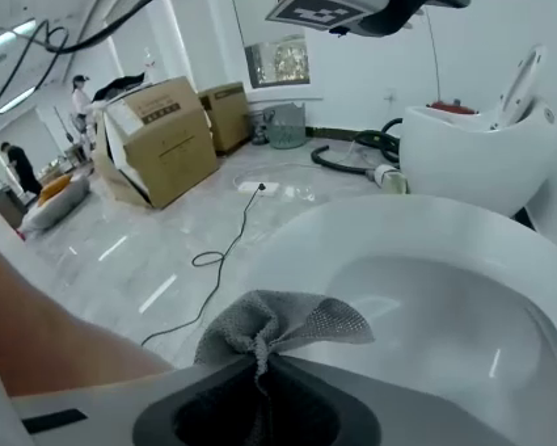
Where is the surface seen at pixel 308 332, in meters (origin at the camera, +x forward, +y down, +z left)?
(0.109, 0.066, -0.019)

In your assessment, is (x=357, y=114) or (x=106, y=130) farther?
(x=357, y=114)

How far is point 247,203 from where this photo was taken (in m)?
1.08

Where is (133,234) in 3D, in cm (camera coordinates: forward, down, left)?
(102.5, 4.1, 87.0)

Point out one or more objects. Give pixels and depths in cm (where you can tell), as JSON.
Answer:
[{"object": "cloth", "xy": [285, 319]}, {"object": "seat", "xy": [363, 234], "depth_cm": 20.0}]

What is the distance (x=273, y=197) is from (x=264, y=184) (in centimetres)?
14.1

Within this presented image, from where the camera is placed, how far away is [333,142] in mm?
1724

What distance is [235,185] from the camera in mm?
1264

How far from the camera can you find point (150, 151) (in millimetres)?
984

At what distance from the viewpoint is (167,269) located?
776 mm

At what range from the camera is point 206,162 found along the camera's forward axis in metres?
1.38

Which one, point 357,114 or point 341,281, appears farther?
point 357,114

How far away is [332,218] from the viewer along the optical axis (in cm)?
20.7

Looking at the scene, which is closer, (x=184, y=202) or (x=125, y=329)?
(x=125, y=329)

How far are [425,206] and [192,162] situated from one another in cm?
135.4

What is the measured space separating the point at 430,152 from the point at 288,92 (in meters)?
1.48

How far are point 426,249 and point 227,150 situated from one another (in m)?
1.78

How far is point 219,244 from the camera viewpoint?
85.8cm
